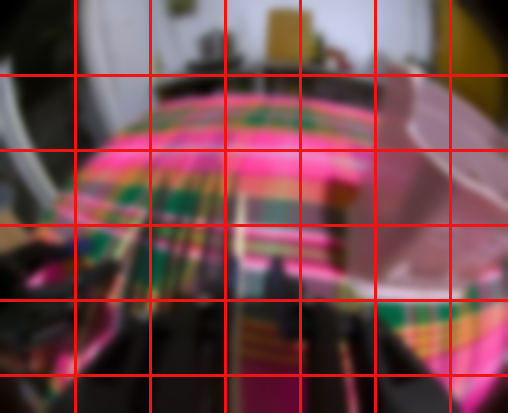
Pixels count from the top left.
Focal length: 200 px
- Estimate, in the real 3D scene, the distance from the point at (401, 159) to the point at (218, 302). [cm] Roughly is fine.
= 11
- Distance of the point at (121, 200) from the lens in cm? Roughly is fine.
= 21
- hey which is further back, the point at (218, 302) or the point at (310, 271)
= point at (310, 271)
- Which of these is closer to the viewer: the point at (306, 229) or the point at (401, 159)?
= point at (401, 159)
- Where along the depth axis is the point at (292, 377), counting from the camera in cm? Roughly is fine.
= 9
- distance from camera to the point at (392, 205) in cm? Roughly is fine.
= 9
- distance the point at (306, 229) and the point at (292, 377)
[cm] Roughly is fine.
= 12
